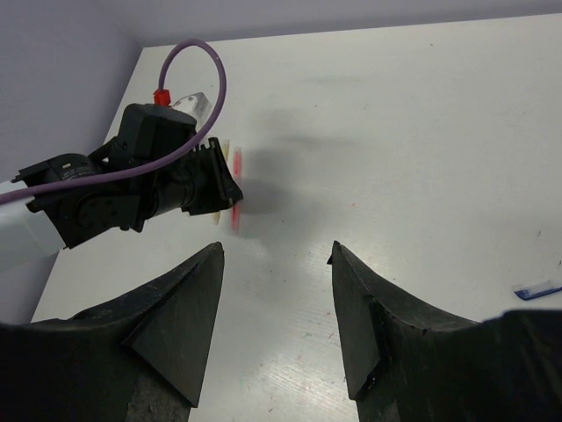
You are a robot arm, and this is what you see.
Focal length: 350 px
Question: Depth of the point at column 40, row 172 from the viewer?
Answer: 31 cm

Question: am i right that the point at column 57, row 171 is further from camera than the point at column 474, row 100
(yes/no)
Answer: no

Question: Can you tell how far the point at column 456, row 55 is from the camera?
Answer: 48 cm

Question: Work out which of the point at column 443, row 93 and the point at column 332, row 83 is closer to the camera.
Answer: the point at column 443, row 93

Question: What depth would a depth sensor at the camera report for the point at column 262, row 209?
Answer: 54 cm

